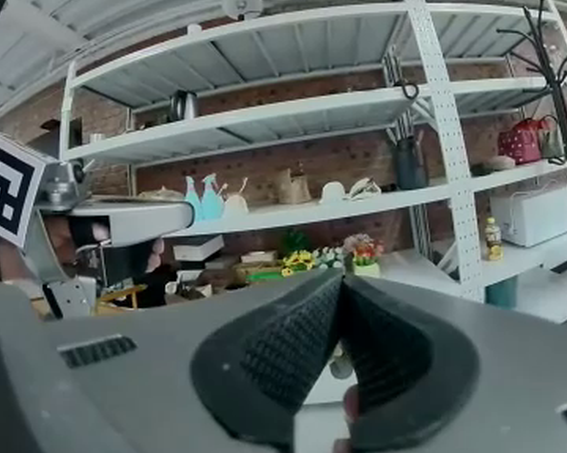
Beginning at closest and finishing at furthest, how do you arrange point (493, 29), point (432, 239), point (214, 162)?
point (493, 29) → point (432, 239) → point (214, 162)

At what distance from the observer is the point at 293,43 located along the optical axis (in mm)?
971

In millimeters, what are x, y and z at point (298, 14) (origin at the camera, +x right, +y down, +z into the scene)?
(12, -856, 736)

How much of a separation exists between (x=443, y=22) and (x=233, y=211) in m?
1.375

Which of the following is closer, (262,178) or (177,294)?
(177,294)

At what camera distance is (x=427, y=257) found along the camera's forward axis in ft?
4.338

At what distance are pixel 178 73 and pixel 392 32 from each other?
4.015 feet

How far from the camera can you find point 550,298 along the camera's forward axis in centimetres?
88.0

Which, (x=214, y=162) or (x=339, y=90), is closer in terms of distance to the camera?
(x=339, y=90)

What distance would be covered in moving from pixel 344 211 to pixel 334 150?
0.721 metres

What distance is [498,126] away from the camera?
111.2 cm

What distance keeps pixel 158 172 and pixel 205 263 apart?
0.796m

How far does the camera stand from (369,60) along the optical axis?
1.169 m

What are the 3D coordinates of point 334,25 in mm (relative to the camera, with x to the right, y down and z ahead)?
(189, -905, 814)

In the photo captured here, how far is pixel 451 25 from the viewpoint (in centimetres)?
71.3

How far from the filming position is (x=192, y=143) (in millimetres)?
1227

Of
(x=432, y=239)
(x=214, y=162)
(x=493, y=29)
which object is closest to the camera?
(x=493, y=29)

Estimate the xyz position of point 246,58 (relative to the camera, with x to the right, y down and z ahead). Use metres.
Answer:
(-0.249, -0.883, 1.105)

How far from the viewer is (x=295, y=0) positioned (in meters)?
1.219

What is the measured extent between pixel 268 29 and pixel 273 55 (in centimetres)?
30.8

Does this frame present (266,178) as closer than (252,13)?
No

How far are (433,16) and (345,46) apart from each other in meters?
0.501

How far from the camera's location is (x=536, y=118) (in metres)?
0.988
